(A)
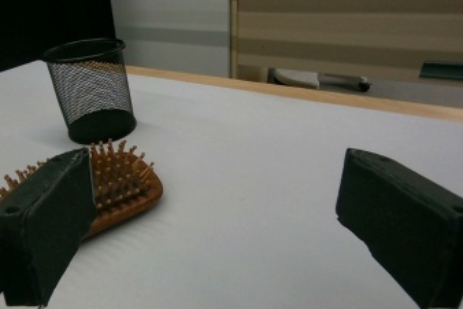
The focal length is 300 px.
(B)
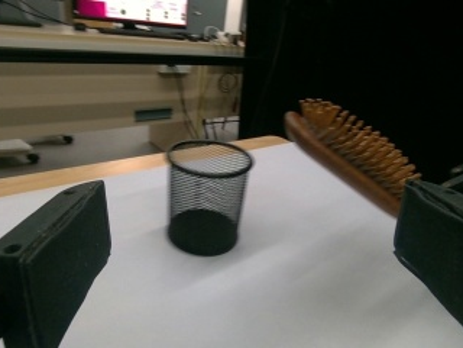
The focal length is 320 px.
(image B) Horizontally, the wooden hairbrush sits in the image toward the right.
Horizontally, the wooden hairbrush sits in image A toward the left.
